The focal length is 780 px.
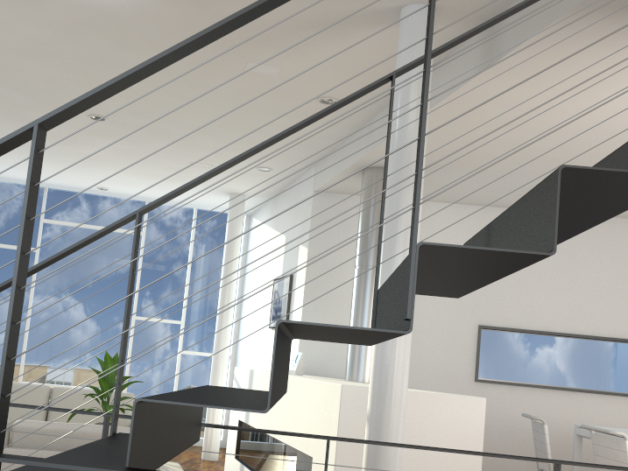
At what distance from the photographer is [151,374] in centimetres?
769

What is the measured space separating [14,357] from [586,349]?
5021mm

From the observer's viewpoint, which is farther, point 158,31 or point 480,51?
point 158,31

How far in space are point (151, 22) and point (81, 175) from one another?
11.9 feet

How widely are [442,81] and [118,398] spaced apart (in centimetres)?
222

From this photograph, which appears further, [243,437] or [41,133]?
[243,437]

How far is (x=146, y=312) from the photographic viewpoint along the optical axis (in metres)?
7.76

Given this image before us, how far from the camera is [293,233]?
6.22 metres

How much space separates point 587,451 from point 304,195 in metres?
2.77

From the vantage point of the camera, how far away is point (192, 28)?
11.8 ft

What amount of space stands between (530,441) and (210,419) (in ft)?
9.02

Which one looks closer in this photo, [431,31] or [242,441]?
[431,31]

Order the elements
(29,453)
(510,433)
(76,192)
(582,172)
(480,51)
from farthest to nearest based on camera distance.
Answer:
(76,192) > (510,433) > (480,51) > (29,453) > (582,172)

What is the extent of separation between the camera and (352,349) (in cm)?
480

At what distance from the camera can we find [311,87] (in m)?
4.24

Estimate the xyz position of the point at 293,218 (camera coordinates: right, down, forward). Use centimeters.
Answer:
(-16, -14, 629)

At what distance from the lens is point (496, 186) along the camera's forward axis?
5179mm

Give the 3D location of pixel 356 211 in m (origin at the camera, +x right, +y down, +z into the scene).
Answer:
(0.32, -0.18, 5.79)

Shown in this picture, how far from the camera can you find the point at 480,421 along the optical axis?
3.80m

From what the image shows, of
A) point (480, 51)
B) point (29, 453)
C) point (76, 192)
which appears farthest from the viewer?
point (76, 192)

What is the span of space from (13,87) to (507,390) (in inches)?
153

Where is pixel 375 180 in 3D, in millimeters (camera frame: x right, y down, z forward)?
(385, -344, 4946)

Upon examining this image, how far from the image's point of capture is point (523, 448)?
18.1 ft
